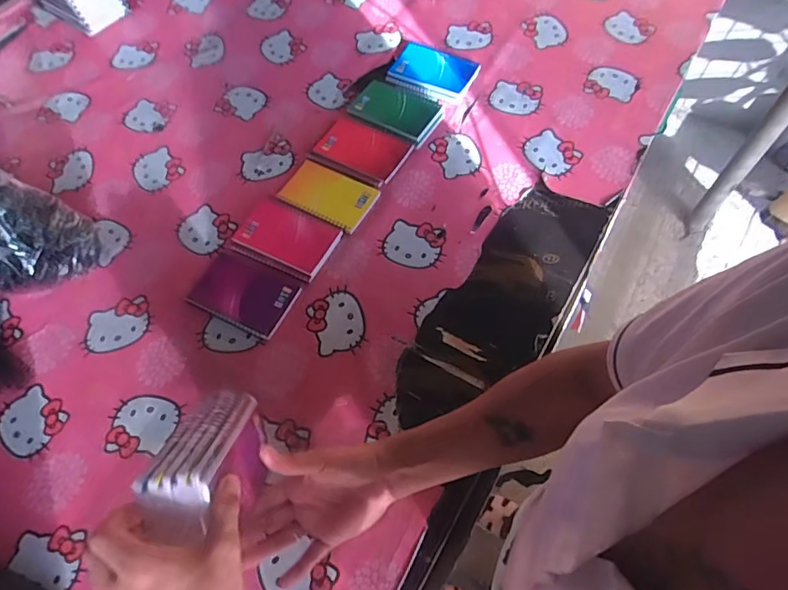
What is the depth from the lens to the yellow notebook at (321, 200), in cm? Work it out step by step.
Edge pixels: (292, 175), (368, 213)
Real size across the view ≈ 12.1 cm
Size in pixels = √((368 - 292)² + (213 - 175)²) = 85 px
Focal length ≈ 500 px
Depth = focal length × real size / size in pixels = 500 × 12.1 / 85 = 71.2 cm
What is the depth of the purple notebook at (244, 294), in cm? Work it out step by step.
Edge pixels: (204, 272), (287, 313)
Real size across the view ≈ 12.2 cm
Size in pixels = √((287 - 204)² + (313 - 272)²) = 93 px
Depth = focal length × real size / size in pixels = 500 × 12.2 / 93 = 65.6 cm
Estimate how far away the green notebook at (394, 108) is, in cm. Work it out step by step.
Edge pixels: (359, 93), (435, 126)
Real size across the view ≈ 13.1 cm
Size in pixels = √((435 - 359)² + (126 - 93)²) = 83 px
Depth = focal length × real size / size in pixels = 500 × 13.1 / 83 = 78.9 cm
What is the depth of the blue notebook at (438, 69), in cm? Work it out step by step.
Edge pixels: (394, 60), (470, 86)
Real size across the view ≈ 13.2 cm
Size in pixels = √((470 - 394)² + (86 - 60)²) = 80 px
Depth = focal length × real size / size in pixels = 500 × 13.2 / 80 = 82.5 cm
